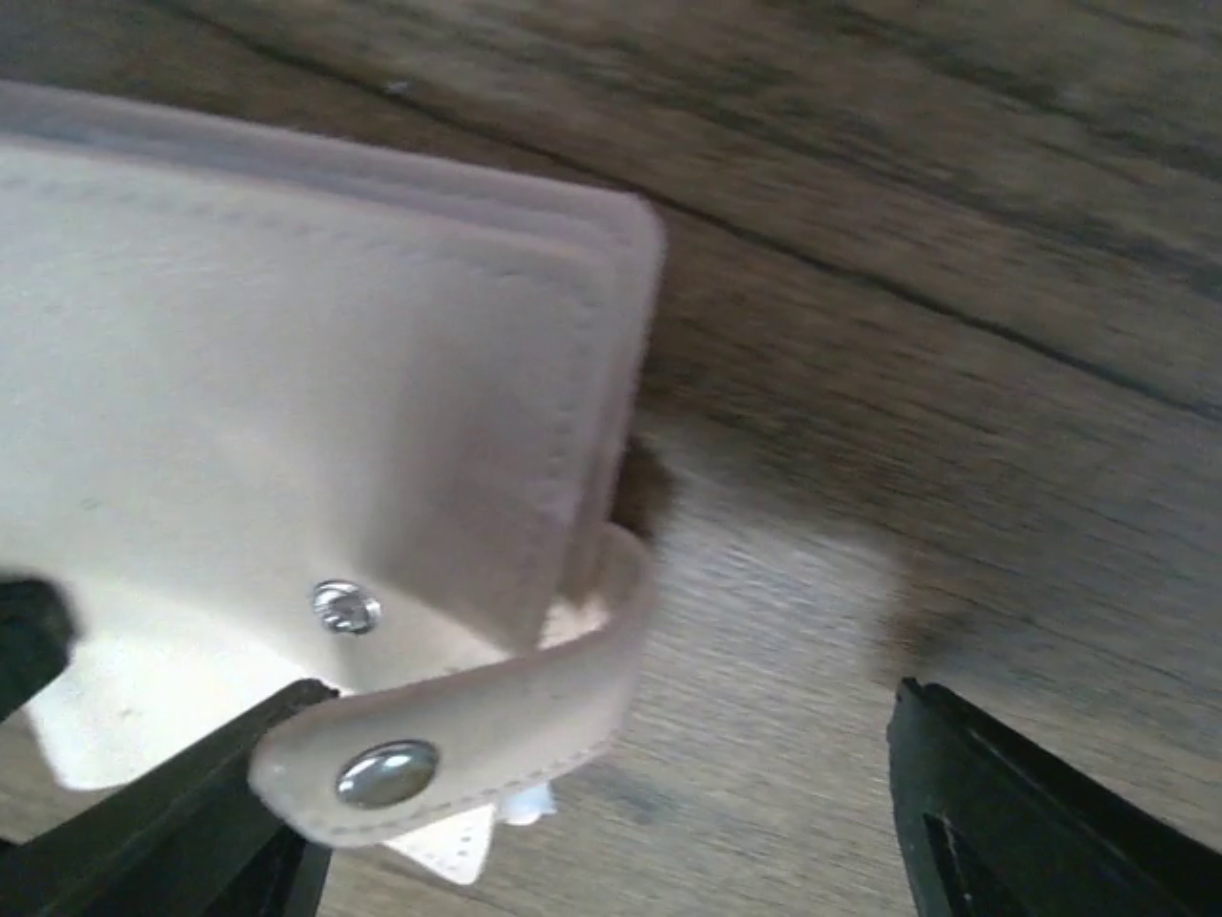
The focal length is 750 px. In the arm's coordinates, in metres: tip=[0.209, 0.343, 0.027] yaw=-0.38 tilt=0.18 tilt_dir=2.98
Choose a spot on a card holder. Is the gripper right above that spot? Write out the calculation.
Card holder: pixel (302, 362)
Spot straight below the gripper: (636, 654)
Gap right in the picture ≈ -0.034 m
Gap up in the picture ≈ 0.048 m
Picture right, in the arm's axes = (cos(yaw), sin(yaw)) = (cos(-0.38), sin(-0.38)) = (0.929, -0.371)
Picture up, in the arm's axes = (-sin(yaw), cos(yaw)) = (0.371, 0.929)
Move = gap right · picture right + gap up · picture up = -0.034 · (0.929, -0.371) + 0.048 · (0.371, 0.929) = (-0.014, 0.057) m
Target = tip + move = (0.209, 0.343) + (-0.014, 0.057) = (0.195, 0.400) m
Distance to move = √((-0.014)² + 0.057²) = 0.059 m
Lined up (within 0.02 m)? 0.059 ≥ 0.02, so no
